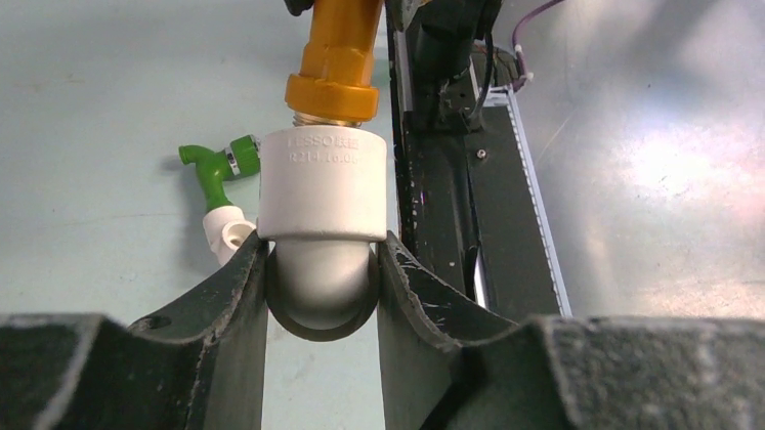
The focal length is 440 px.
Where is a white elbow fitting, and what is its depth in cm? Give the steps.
Location: (323, 205)
Endpoints: (322, 125), (322, 331)
Apparent size = 331 - 125 = 206 px
True size ~ 5.5 cm
Depth = focal length * true size / apparent size = 440 * 5.5 / 206 = 11.7 cm
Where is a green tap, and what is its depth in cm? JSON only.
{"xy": [229, 164], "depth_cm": 43.4}
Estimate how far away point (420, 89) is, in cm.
50.0
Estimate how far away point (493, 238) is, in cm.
41.1
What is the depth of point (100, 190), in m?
0.453
